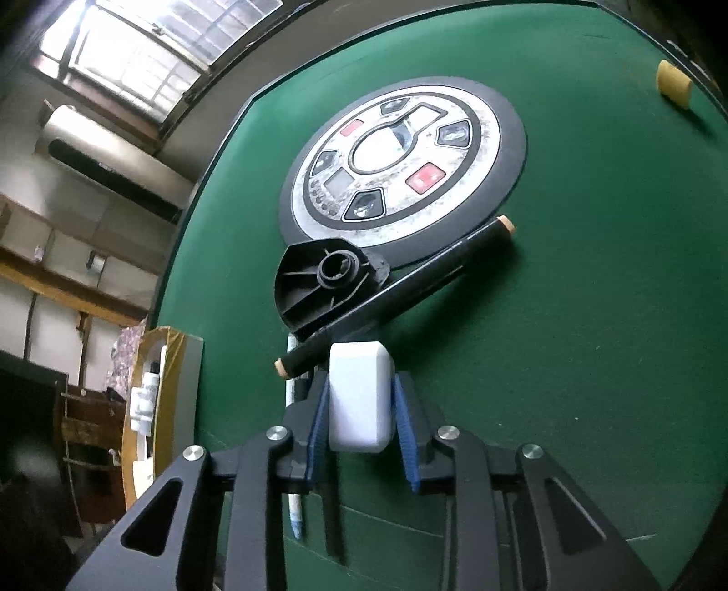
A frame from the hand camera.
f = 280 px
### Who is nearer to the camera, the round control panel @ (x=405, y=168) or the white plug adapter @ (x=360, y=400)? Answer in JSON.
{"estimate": "white plug adapter"}

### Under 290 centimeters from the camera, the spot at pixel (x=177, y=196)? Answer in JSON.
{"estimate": true}

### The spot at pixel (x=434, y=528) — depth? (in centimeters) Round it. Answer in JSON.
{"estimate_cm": 11}

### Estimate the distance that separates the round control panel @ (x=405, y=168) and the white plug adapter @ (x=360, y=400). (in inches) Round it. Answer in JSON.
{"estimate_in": 6}

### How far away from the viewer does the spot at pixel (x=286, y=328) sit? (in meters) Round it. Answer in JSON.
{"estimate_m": 0.20}

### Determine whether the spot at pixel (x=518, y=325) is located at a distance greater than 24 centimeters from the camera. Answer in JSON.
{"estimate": false}

